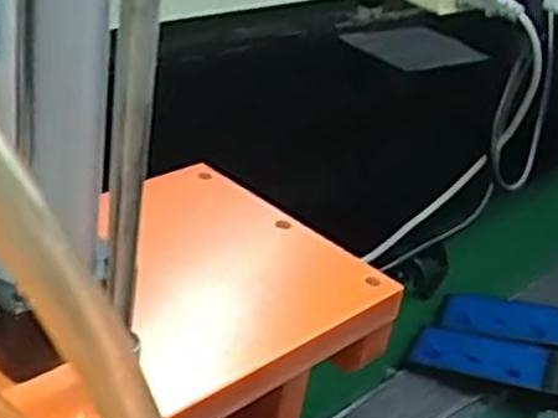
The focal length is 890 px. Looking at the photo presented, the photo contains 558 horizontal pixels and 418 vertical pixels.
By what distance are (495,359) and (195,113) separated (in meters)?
1.209

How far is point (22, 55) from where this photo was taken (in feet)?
0.753

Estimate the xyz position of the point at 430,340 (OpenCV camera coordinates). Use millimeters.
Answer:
(163, 141, 944)

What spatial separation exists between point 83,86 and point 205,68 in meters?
1.733

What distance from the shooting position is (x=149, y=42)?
0.221m

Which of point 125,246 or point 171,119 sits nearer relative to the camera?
point 125,246

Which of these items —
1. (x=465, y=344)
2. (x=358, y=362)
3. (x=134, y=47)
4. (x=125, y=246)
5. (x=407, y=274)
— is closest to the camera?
(x=134, y=47)

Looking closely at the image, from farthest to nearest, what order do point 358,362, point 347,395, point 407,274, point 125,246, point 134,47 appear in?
point 407,274 > point 347,395 > point 358,362 > point 125,246 > point 134,47

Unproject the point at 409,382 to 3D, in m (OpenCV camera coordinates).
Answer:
(0.132, 0.175, 0.886)

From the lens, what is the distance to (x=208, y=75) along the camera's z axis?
1974 mm

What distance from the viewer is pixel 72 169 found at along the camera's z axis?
0.855 feet

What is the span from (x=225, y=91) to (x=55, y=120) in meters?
1.780

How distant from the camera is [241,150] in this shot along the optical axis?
1995mm

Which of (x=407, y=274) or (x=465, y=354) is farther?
(x=407, y=274)

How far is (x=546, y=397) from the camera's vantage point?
86.3 cm

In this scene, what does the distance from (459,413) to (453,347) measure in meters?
0.099

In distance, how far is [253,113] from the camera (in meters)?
2.009

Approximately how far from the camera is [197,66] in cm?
194.1

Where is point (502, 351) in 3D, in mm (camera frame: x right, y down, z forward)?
(238, 152, 935)

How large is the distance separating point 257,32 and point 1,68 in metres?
1.802

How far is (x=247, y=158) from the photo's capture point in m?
2.003

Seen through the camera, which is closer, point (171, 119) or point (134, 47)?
point (134, 47)

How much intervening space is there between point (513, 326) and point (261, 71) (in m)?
1.179
